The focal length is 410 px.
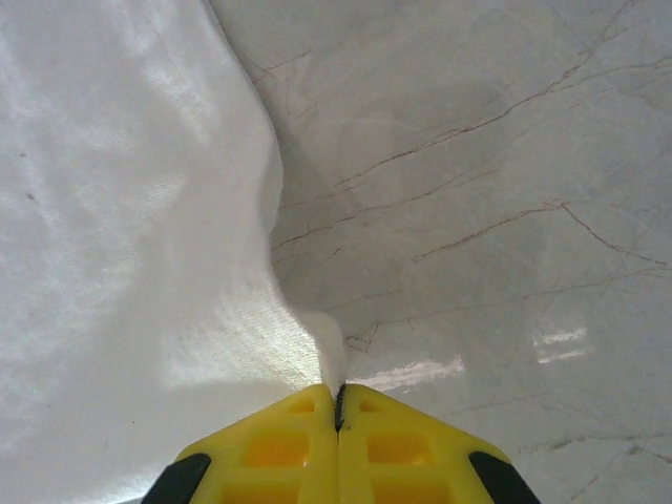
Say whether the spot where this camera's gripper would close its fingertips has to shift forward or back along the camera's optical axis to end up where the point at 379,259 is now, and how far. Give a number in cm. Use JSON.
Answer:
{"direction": "forward", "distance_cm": 1.9}

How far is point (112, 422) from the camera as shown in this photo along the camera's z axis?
0.506 ft

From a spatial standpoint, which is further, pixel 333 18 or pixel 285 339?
pixel 285 339

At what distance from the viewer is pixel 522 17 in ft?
0.291

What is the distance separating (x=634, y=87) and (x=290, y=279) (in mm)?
94

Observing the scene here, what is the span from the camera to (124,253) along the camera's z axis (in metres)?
0.132

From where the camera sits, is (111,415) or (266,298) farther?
(111,415)

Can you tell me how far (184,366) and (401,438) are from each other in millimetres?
91

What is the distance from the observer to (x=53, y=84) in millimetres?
121

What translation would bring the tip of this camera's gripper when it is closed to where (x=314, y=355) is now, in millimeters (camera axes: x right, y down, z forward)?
(-6, -4, 31)

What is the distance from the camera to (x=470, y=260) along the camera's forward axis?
0.347ft

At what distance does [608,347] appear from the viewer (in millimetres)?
103

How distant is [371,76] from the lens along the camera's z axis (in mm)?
99

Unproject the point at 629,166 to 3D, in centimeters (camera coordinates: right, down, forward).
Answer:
(6.7, -2.0, 9.1)

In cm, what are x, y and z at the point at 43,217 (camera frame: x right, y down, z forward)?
(-9.5, -1.2, 13.6)

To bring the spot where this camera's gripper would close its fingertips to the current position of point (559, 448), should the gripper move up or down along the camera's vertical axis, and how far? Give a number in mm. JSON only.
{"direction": "down", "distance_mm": 19}

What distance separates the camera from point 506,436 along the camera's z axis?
0.382ft

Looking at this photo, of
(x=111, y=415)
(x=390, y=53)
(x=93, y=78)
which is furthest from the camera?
(x=111, y=415)

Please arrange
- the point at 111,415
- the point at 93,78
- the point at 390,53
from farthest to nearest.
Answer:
the point at 111,415, the point at 93,78, the point at 390,53

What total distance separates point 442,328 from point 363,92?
65 millimetres

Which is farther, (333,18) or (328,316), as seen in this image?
(328,316)

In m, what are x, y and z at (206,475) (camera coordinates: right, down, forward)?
(-0.018, 0.032, 0.059)

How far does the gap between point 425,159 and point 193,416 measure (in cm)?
11.5

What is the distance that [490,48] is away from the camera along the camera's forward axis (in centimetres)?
9.2

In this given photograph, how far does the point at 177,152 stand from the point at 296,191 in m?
0.037

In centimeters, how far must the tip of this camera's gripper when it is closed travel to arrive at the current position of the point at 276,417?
2.1

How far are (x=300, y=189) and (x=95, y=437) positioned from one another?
0.131 m
